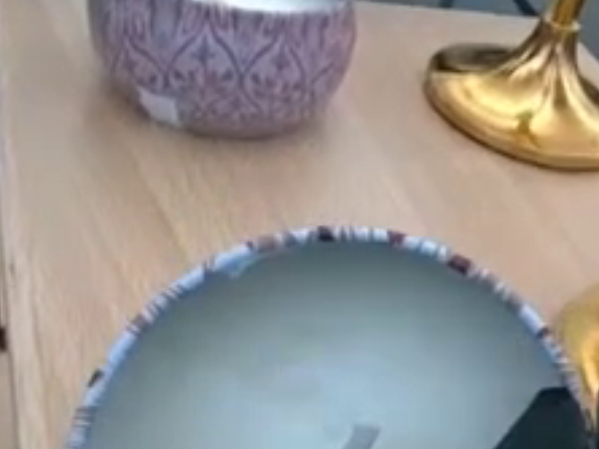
Q: If you measured from the camera, how much farther would the pink candle located at column 229, row 22 be than the patterned candle tin located at column 294, row 418? [cm] Answer in JSON.
A: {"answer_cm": 8.7}
Q: If you measured from the camera, how much farther would the point at column 506, row 151 be than the point at column 162, row 267? [cm] Answer in JSON.
A: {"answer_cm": 5.8}
Q: If you measured from the camera, how much farther would the point at column 417, row 36 be than the point at column 278, row 208? [cm] Answer in JSON.
A: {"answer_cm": 8.8}
Q: If you measured from the camera, how much farther would the point at column 111, row 159 be than the point at column 323, row 393? [cm] Answer in JSON.
A: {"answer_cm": 9.3}
Q: Estimate depth: the point at column 205, row 151. [cm] Answer in JSON.
A: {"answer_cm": 21.3}
Q: How far from the pink candle located at column 229, row 22 is the patterned candle tin located at column 294, row 418? [cm] Answer in JSON.
A: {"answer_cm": 11.1}
